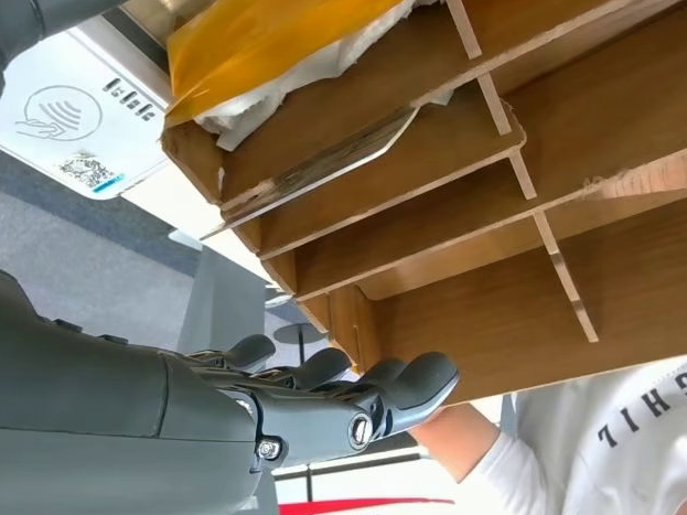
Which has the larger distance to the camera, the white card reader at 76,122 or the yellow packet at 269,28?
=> the white card reader
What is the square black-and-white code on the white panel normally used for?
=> It is normally scanned with a phone or camera to open a link or read information.
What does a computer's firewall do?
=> It monitors network traffic and blocks connections that aren't allowed.
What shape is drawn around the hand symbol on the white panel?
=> The hand symbol has a circle drawn around it.
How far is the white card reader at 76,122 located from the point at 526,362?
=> roughly 22.0 centimeters
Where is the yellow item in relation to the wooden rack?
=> In one of its compartments
